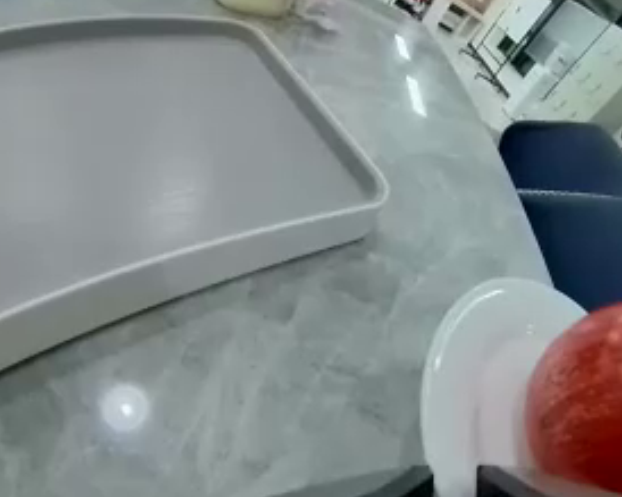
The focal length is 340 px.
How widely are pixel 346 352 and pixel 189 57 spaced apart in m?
0.275

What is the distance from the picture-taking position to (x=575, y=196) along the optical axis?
0.368m

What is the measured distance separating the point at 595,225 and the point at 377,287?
32.8 cm

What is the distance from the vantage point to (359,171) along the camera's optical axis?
239mm

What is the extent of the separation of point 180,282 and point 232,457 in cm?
7.8

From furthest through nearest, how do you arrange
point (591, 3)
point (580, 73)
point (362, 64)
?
1. point (591, 3)
2. point (580, 73)
3. point (362, 64)

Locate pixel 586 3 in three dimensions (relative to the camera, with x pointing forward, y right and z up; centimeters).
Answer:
(363.1, 368.5, 406.3)

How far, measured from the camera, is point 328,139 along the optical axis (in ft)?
0.854

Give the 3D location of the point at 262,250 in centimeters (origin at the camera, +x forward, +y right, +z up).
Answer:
(18.2, -2.4, -0.1)

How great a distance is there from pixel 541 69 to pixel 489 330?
5416 millimetres

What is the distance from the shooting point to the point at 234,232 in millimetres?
195

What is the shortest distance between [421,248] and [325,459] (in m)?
0.164

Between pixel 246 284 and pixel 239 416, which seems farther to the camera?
pixel 246 284

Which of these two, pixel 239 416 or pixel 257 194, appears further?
pixel 257 194

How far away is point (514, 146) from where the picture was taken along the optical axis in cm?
76.6

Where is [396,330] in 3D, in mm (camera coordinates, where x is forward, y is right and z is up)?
(192, 48, -47)

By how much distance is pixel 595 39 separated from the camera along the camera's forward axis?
2997 mm

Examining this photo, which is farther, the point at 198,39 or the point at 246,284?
the point at 198,39

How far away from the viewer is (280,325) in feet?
0.581

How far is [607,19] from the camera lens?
3.249 meters

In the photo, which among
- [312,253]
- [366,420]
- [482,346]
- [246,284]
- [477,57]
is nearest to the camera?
[482,346]

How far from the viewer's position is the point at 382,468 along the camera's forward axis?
137 mm
